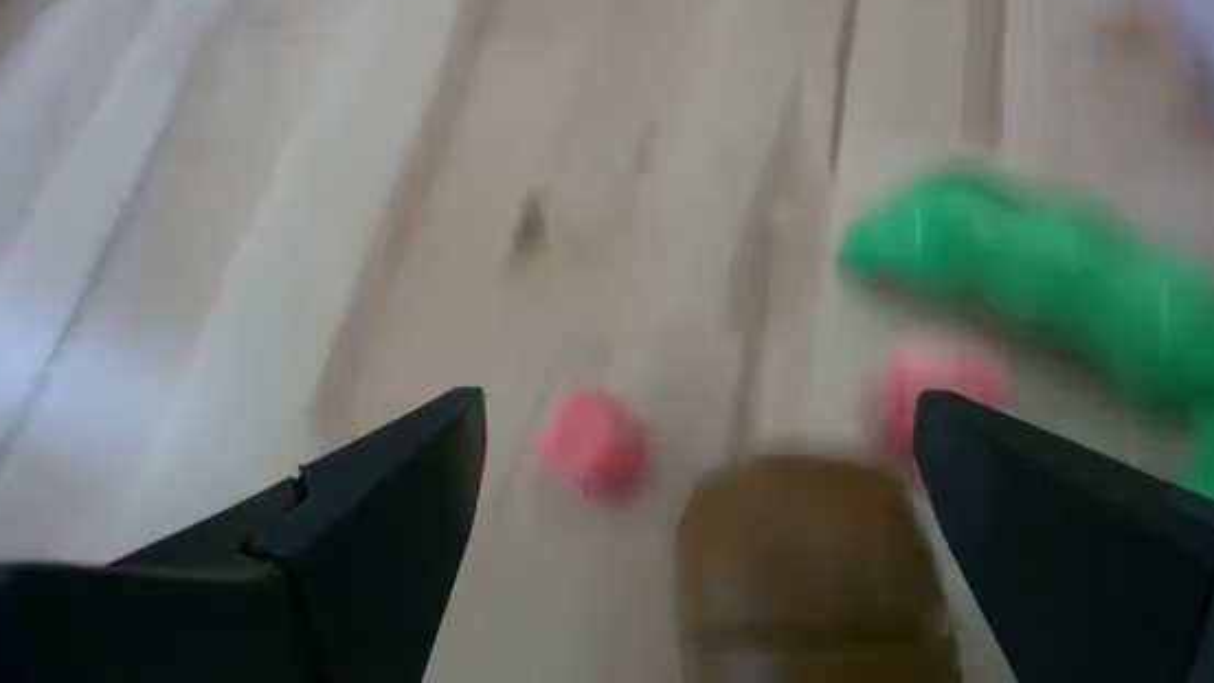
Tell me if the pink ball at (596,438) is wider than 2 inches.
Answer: no
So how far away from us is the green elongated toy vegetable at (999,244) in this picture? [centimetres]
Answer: In this image, the depth of the green elongated toy vegetable at (999,244) is roughly 17.6 centimetres.
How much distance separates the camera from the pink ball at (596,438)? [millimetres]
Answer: The pink ball at (596,438) lies at roughly 181 millimetres from the camera.
